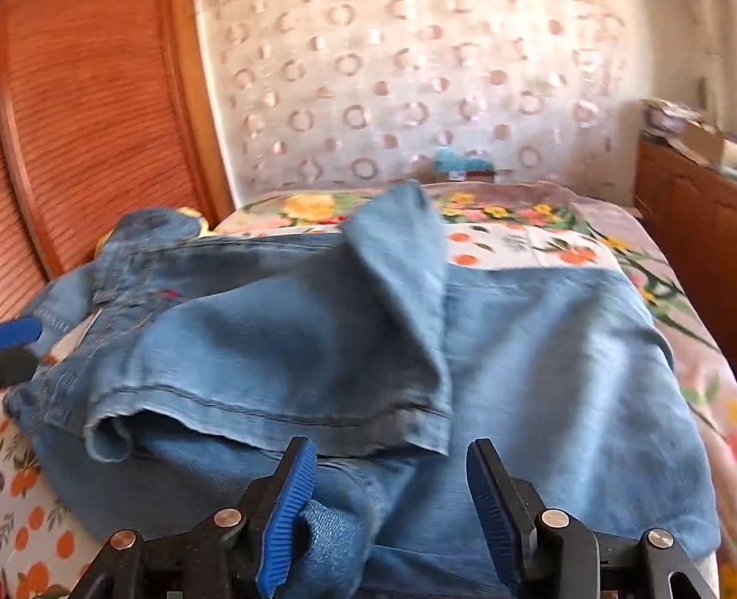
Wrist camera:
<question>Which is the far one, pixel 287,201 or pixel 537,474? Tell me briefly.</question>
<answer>Pixel 287,201 is the more distant one.</answer>
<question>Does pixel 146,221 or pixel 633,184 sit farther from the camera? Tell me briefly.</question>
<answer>I'd go with pixel 633,184.</answer>
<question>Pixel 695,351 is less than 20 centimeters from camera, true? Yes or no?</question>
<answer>No.</answer>
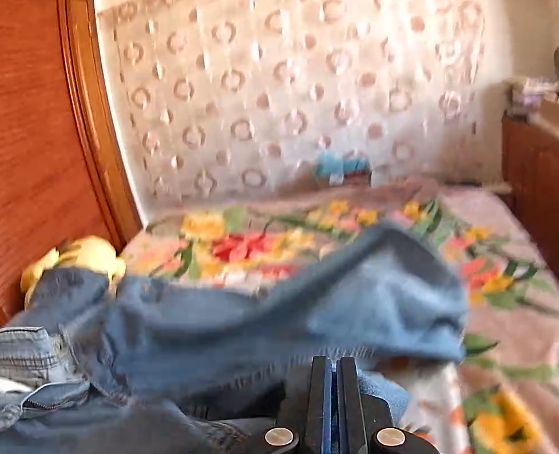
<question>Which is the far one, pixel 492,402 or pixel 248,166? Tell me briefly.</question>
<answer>Pixel 248,166 is the more distant one.</answer>
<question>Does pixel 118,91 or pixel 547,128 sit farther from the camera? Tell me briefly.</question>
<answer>I'd go with pixel 118,91.</answer>
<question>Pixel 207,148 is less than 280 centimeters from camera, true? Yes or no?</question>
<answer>Yes.</answer>
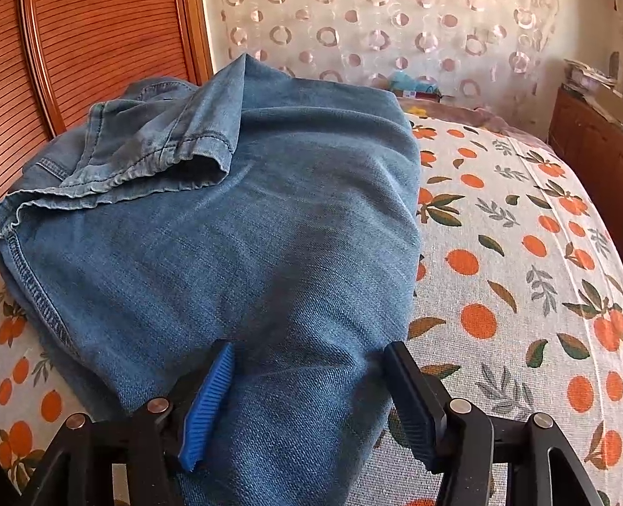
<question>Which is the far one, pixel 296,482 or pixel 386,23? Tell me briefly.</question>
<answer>Pixel 386,23 is the more distant one.</answer>
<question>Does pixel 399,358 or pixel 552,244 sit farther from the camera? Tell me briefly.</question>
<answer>I'd go with pixel 552,244.</answer>
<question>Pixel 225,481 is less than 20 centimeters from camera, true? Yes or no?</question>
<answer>Yes.</answer>
